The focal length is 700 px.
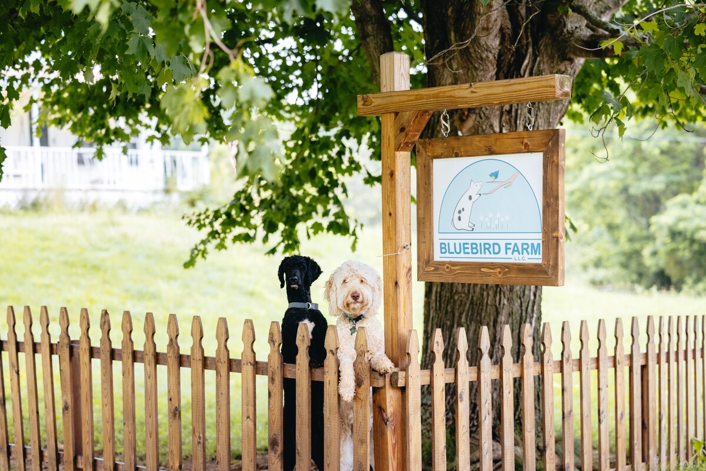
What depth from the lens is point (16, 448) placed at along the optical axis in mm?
5340

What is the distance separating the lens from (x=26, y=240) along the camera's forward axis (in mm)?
16500

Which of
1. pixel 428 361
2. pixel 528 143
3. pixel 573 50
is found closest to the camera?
pixel 528 143

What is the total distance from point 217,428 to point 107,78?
266 centimetres

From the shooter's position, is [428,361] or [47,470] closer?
[47,470]

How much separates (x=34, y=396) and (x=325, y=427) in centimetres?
255

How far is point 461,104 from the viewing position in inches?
143

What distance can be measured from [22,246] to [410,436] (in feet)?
48.7

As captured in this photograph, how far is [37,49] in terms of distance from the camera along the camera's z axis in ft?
25.3

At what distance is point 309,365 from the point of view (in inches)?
155

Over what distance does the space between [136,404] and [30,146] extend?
12586mm

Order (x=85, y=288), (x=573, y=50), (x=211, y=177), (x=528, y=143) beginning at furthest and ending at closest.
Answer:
(x=211, y=177)
(x=85, y=288)
(x=573, y=50)
(x=528, y=143)

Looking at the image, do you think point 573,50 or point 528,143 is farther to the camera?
point 573,50

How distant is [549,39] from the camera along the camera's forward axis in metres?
5.10

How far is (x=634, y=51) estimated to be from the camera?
460cm

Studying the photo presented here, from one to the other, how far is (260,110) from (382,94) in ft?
6.01

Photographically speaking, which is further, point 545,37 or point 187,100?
point 545,37

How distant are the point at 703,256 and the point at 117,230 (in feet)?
55.3

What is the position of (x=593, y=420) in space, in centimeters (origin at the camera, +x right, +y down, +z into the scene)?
(281, 217, 821)

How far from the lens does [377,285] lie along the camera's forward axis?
3.96 metres

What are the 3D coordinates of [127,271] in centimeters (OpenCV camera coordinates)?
(-510, 83, 1594)

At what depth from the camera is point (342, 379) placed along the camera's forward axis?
3.74 m

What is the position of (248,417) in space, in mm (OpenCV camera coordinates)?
(-629, 1098, 4230)
